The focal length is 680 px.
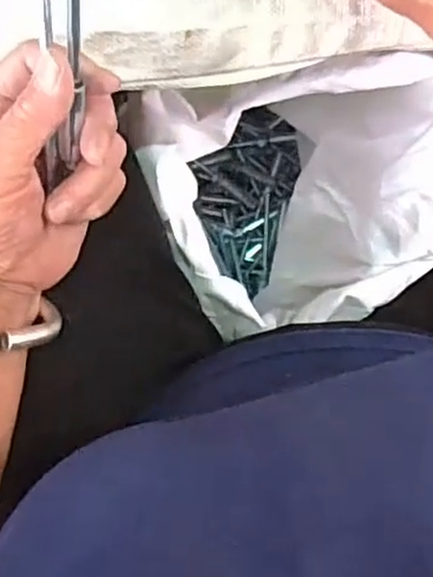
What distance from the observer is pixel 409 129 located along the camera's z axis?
50.5 centimetres

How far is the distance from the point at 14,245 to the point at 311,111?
0.326 metres

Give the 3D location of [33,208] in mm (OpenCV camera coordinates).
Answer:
(-86, -38, 320)

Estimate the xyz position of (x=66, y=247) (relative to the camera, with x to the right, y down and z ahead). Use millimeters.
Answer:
(-78, -21, 354)

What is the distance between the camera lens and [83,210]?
0.338 metres

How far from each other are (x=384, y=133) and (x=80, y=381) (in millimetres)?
295

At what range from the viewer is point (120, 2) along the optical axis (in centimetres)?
35.1

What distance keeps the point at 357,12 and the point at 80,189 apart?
175 millimetres

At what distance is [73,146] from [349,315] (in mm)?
288

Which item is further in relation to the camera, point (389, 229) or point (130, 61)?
point (389, 229)

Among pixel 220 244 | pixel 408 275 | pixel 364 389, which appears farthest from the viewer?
pixel 220 244

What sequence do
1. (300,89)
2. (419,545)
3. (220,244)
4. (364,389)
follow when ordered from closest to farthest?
1. (419,545)
2. (364,389)
3. (300,89)
4. (220,244)

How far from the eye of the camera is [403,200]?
0.515 metres

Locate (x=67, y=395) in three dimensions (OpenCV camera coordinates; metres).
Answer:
(-0.083, 0.059, 0.387)

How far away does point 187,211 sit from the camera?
50.1cm

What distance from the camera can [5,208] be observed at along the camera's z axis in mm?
306

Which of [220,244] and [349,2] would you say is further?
[220,244]

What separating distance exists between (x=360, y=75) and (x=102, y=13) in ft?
0.675

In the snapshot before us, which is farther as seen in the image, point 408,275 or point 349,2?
point 408,275

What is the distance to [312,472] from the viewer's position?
263 millimetres

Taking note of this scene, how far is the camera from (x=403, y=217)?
0.516 meters

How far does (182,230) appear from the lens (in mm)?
494

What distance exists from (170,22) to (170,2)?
1.0 centimetres
